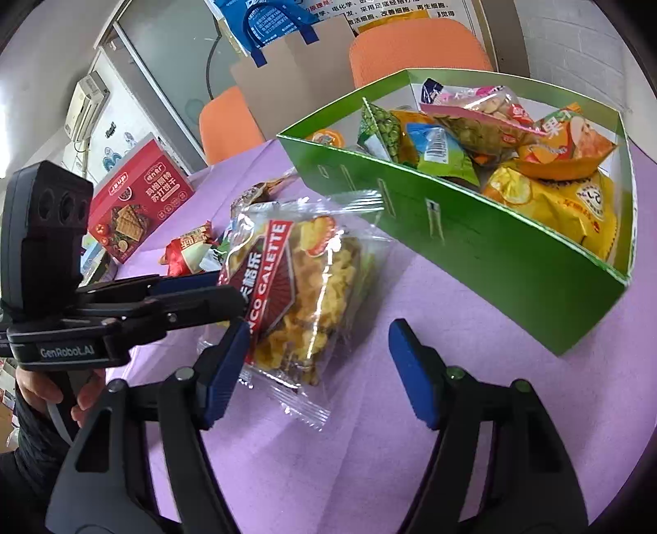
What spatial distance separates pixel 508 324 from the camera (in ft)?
0.338

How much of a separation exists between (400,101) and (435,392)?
334 millimetres

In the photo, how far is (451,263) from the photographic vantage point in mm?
127

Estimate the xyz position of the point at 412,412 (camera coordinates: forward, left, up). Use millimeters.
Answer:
(100, -46, -75)

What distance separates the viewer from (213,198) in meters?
0.385

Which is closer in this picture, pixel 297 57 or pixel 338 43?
pixel 338 43

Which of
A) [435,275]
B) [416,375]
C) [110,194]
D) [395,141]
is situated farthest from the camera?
[110,194]

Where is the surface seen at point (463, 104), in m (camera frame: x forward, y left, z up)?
(0.119, -0.094, 0.098)

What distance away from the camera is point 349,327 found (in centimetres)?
14.6

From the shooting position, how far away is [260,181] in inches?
13.38

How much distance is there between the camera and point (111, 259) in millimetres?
417

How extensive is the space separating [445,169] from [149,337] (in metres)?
0.193

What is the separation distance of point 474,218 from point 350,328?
0.306ft

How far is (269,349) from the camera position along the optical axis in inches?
4.63

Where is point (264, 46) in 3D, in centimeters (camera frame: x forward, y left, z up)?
(57.3, 16.7, 66.8)

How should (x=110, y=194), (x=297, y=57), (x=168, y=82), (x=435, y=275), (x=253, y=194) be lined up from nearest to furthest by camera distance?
(x=435, y=275) < (x=253, y=194) < (x=110, y=194) < (x=297, y=57) < (x=168, y=82)

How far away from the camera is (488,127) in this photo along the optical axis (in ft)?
0.349

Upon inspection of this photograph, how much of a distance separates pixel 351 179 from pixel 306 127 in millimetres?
119

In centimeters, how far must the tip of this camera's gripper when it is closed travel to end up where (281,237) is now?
5.1

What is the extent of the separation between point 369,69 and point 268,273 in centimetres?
60.6

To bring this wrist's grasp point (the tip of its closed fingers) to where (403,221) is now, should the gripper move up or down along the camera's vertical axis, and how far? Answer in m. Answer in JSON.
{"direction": "up", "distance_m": 0.059}

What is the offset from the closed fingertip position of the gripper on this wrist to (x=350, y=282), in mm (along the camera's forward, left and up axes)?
(-11, -14, 25)

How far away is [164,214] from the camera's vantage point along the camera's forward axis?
0.444 meters

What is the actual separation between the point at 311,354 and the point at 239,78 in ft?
2.896

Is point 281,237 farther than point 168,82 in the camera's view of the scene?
No

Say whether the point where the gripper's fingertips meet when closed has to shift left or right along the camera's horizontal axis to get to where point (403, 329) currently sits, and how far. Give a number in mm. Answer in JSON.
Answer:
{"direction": "right", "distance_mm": 36}

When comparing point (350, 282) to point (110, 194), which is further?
point (110, 194)
